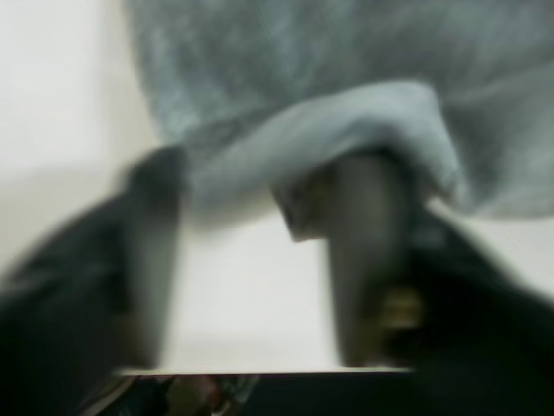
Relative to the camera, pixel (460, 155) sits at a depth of 13.4 cm.
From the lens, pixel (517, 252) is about 14.1 cm away.
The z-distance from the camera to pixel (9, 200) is 23.3 cm.
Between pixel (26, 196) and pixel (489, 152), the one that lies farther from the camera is pixel (26, 196).
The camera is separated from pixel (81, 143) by 21.1 cm.
